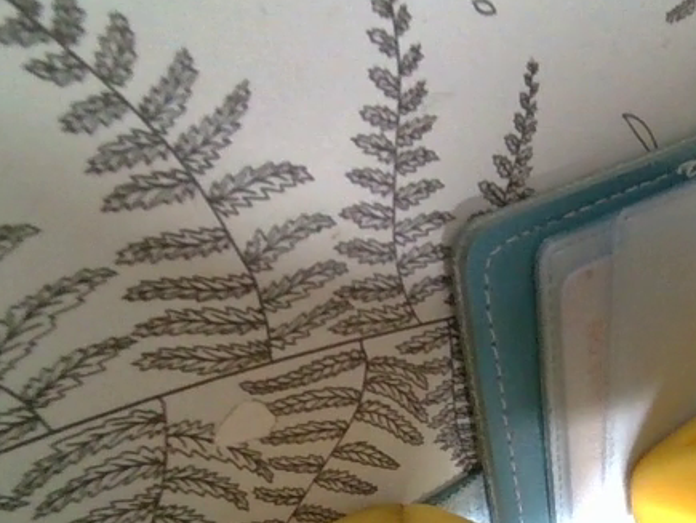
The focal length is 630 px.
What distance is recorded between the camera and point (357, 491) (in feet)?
0.29

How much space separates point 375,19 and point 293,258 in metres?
0.03

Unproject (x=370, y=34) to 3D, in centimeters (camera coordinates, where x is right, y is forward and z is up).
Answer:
(0.3, 6.9, 2.5)

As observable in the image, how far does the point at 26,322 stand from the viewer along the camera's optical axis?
0.206ft

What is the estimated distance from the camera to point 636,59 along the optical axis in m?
0.09

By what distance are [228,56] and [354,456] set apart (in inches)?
2.10

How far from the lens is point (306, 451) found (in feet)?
0.27

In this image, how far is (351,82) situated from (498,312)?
0.04m

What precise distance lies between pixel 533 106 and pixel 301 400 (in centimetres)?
4.8

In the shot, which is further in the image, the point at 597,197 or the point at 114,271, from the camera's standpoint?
the point at 597,197

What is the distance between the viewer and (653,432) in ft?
0.35

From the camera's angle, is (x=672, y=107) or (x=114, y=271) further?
(x=672, y=107)

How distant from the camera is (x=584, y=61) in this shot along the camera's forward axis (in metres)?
0.08

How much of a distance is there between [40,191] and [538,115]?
5.9 centimetres

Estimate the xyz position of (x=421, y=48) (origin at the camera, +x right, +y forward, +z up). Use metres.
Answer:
(0.008, 0.072, 0.024)

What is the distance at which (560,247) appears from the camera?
85 mm

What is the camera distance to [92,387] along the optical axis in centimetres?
6.7

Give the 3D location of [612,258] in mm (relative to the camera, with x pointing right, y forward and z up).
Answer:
(39, 91, 0)

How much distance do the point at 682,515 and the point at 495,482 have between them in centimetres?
3.7

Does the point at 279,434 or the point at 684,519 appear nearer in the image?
the point at 279,434

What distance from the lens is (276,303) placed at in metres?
0.07
